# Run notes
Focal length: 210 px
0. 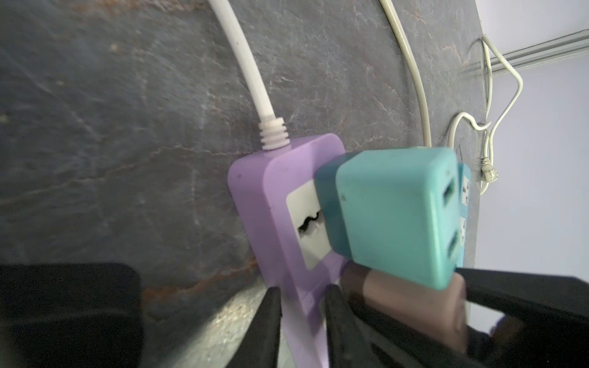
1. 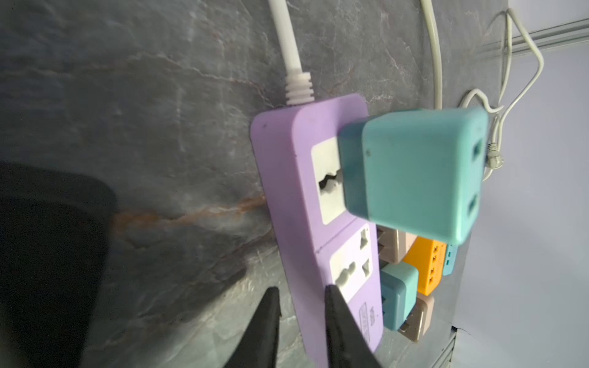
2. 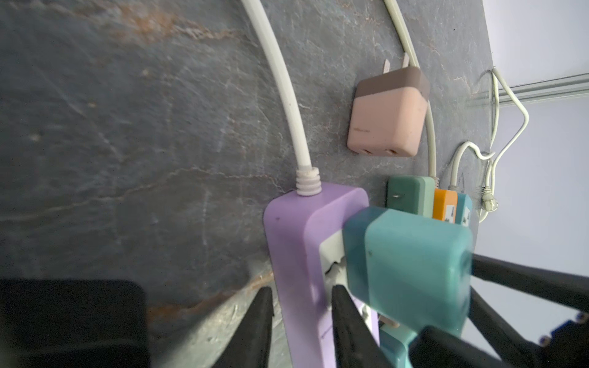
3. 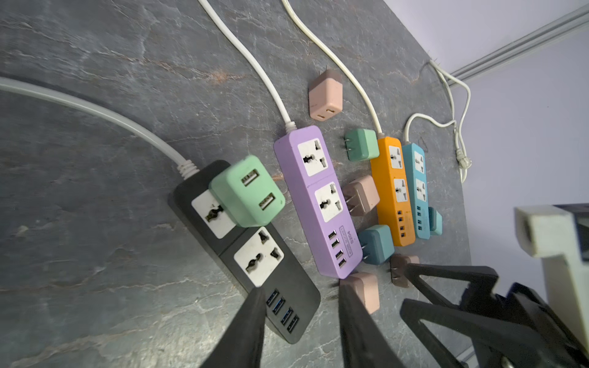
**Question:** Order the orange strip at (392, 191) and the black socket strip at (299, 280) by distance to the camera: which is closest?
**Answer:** the black socket strip

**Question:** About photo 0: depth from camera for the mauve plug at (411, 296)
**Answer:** about 8.0 cm

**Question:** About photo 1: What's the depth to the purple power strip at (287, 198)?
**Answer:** about 9.0 cm

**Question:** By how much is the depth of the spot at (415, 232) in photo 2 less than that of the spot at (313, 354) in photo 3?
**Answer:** 14.4 cm

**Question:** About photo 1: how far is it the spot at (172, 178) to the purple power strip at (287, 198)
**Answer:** about 4.5 cm

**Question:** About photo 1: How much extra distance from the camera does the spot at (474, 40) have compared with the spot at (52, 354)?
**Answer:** about 24.4 cm

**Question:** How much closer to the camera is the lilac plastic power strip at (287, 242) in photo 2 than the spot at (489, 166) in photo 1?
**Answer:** 40.4 cm

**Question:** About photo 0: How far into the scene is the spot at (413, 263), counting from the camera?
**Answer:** about 6.7 cm

